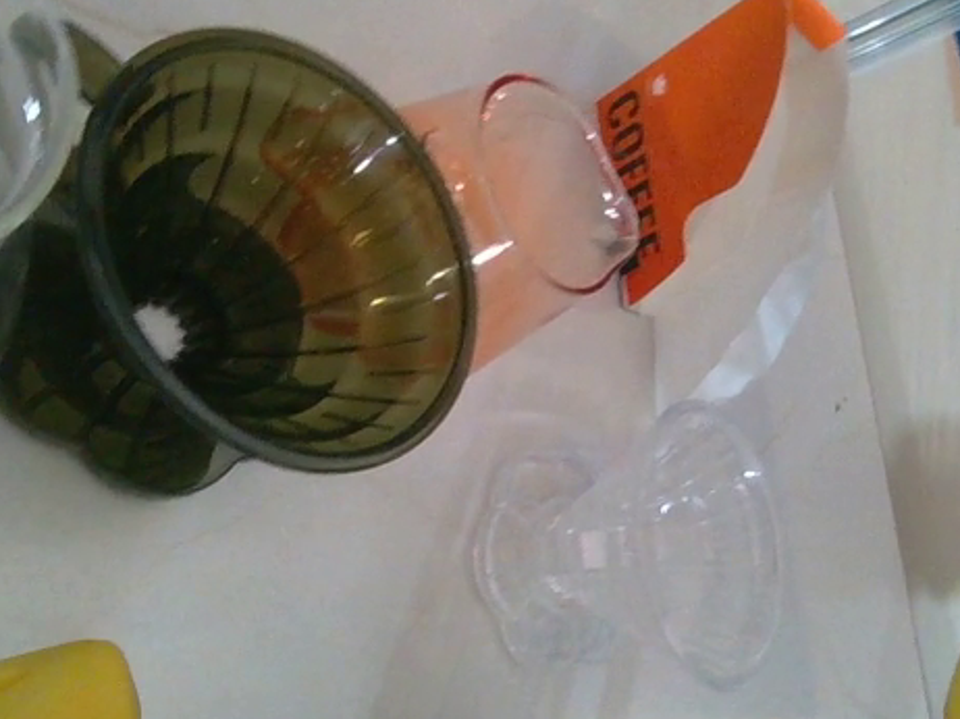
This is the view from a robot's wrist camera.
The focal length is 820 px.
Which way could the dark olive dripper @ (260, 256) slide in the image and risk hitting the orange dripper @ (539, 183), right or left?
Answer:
right
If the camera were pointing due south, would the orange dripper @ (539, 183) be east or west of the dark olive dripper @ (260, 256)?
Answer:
west
